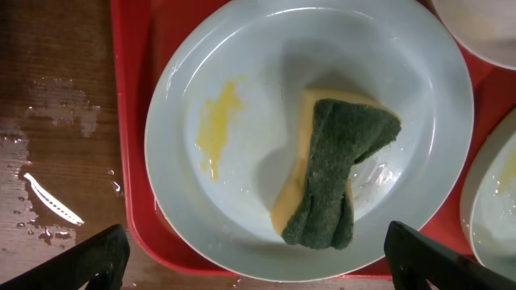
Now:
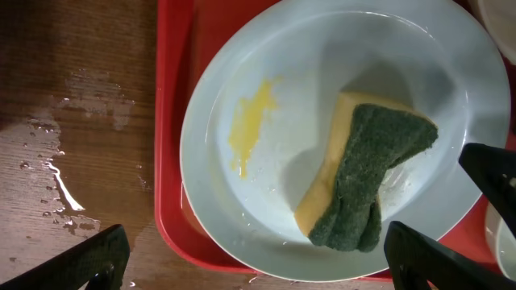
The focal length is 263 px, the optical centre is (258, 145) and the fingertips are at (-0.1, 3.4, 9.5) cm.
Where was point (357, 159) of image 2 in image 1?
[323, 155]
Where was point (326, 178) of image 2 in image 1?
[298, 176]
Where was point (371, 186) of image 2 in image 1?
[337, 182]
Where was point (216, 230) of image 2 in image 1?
[190, 233]
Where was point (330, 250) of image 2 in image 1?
[305, 249]
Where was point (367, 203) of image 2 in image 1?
[335, 199]
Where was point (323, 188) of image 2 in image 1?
[295, 186]
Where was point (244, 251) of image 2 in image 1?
[221, 254]
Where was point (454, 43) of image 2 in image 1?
[414, 37]
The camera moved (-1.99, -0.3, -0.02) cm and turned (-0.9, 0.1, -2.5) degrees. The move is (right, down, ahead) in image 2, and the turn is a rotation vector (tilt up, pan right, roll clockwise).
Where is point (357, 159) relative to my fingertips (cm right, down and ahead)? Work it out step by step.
Same point in image 1: (323, 155)
Lens distortion: small
Without the rotation = (323, 155) rotated by (0.9, -0.1, 2.5) degrees = (322, 154)
Parallax in x = 322 - 357 = -35 px
Pixels from centre = 322 - 258 = 64 px
Depth = (focal length * move right - pixels from centre * move ahead) / parallax = (263 * (-1.99) - 64 * (-0.02)) / (-35) = (-523.37 - (-1.28)) / (-35) = -522.09 / (-35) = 14.9 cm
Right of the camera = (x - centre x) * depth / focal length = (357 - 258) * 14.9 / 263 = 5.6 cm
Down from the camera = (y - centre y) * depth / focal length = (159 - 145) * 14.9 / 263 = 0.8 cm
From the fingertips = (right, down, depth) - fingertips = (5.6, 0.8, 14.9) - (-0.1, 3.4, 9.5) = (5.7, -2.6, 5.4) cm
Between the fingers? no
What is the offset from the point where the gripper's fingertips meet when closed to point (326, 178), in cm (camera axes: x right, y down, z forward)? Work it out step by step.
Same point in image 1: (298, 176)
Lens distortion: small
Without the rotation = (298, 176) rotated by (0.9, -0.1, 2.5) degrees = (296, 174)
Parallax in x = 296 - 326 = -30 px
Pixels from centre = 296 - 258 = 38 px
Depth = (focal length * move right - pixels from centre * move ahead) / parallax = (263 * (-1.99) - 38 * (-0.02)) / (-30) = (-523.37 - (-0.76)) / (-30) = -522.61 / (-30) = 17.4 cm
Right of the camera = (x - centre x) * depth / focal length = (326 - 258) * 17.4 / 263 = 4.5 cm
Down from the camera = (y - centre y) * depth / focal length = (178 - 145) * 17.4 / 263 = 2.2 cm
From the fingertips = (right, down, depth) - fingertips = (4.5, 2.2, 17.4) - (-0.1, 3.4, 9.5) = (4.6, -1.2, 7.9) cm
Between the fingers? no
